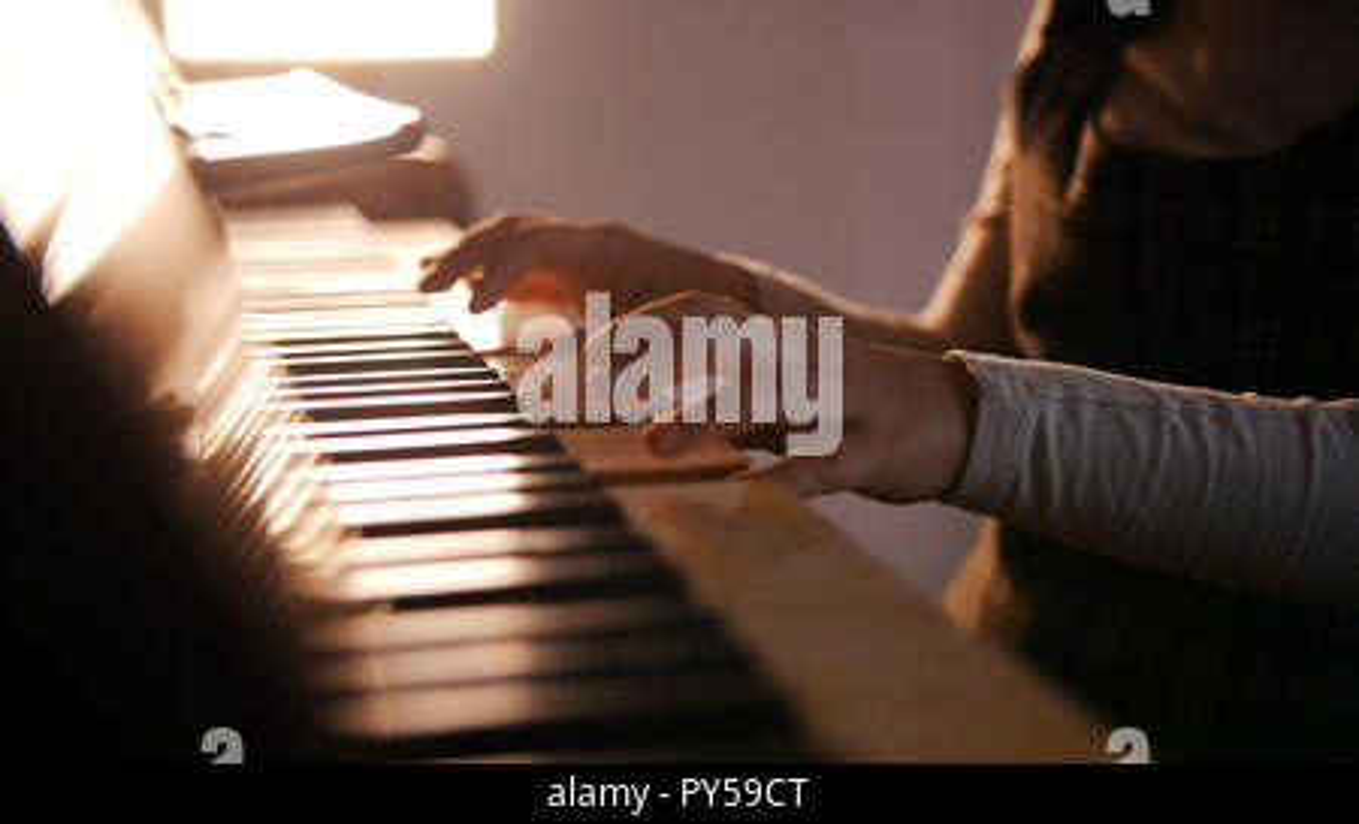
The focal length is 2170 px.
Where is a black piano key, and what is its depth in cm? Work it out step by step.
Location: (557, 710)
Edges: (333, 722), (774, 704)
Span in the image = √((774 - 333)² + (722 - 704)²) = 441 px
Actual span ≈ 9.0 cm
Depth = focal length · actual span / span in the image = 2170 · 9.0 / 441 = 44.3 cm
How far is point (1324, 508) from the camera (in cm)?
61.4
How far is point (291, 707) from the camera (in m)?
0.448
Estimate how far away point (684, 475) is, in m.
0.574
